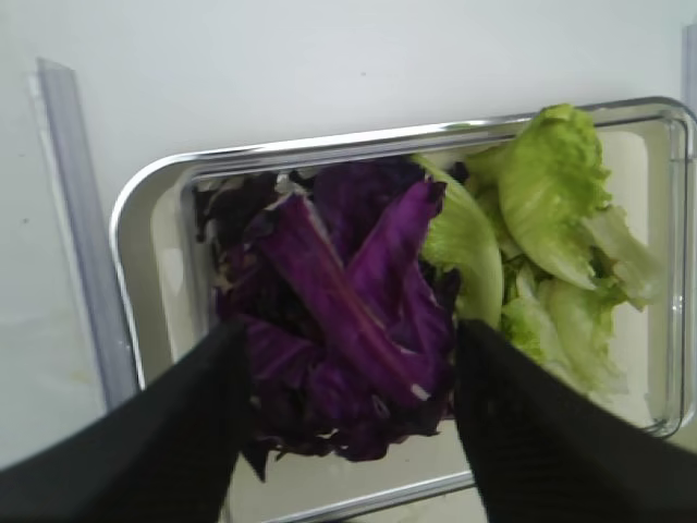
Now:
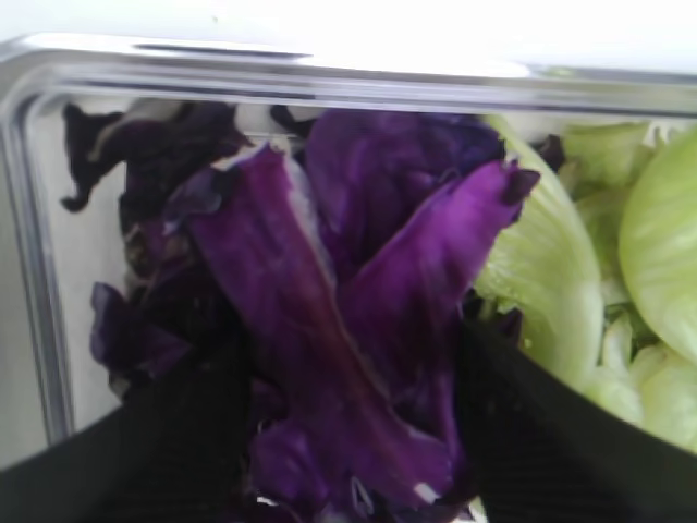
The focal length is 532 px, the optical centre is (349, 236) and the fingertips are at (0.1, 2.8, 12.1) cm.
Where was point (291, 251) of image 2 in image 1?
[314, 247]
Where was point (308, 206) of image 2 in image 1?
[320, 222]
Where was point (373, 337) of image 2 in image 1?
[369, 293]
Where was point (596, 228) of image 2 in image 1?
[493, 212]
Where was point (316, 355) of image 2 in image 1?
[337, 308]
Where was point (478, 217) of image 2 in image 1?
[416, 212]
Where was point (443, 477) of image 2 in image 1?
[428, 380]
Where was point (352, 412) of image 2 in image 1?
[364, 340]
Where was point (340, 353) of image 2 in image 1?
[351, 304]
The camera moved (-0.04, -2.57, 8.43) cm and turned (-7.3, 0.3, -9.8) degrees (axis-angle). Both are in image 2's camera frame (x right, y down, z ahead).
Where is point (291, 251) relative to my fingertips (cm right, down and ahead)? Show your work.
In image 1: (314, 247)
Lens distortion: small
Corrected for the turn = (314, 247) rotated by (7.3, -0.3, 9.8) degrees = (315, 173)
Shift in y = 173 − 251 = -78 px
Pixels from centre = 173 − 236 = -63 px
Depth = (focal length × move down − pixels from centre × move ahead) ÷ shift = (532 × (-2.57) − (-63) × 8.43) ÷ (-78) = (-1367.24 − (-531.09)) ÷ (-78) = -836.15 ÷ (-78) = 10.7 cm
Right of the camera = (x − centre x) × depth ÷ focal length = (291 − 349) × 10.7 ÷ 532 = -1.2 cm
Down from the camera = (y − centre y) × depth ÷ focal length = (251 − 236) × 10.7 ÷ 532 = 0.3 cm
Offset = (right, down, depth) − fingertips = (-1.2, 0.3, 10.7) − (0.1, 2.8, 12.1) = (-1.3, -2.5, -1.4) cm
Is that point where the fingertips would close? no
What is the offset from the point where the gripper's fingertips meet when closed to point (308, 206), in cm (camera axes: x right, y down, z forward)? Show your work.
In image 1: (320, 222)
Lens distortion: small
Corrected for the turn = (320, 222) rotated by (7.3, -0.3, 9.8) degrees = (326, 149)
Shift in y = 149 − 206 = -57 px
Pixels from centre = 149 − 236 = -87 px
Depth = (focal length × move down − pixels from centre × move ahead) ÷ shift = (532 × (-2.57) − (-87) × 8.43) ÷ (-57) = (-1367.24 − (-733.41)) ÷ (-57) = -633.83 ÷ (-57) = 11.1 cm
Right of the camera = (x − centre x) × depth ÷ focal length = (308 − 349) × 11.1 ÷ 532 = -0.9 cm
Down from the camera = (y − centre y) × depth ÷ focal length = (206 − 236) × 11.1 ÷ 532 = -0.6 cm
Offset = (right, down, depth) − fingertips = (-0.9, -0.6, 11.1) − (0.1, 2.8, 12.1) = (-1.0, -3.4, -1.0) cm
Is that point where the fingertips would close? no
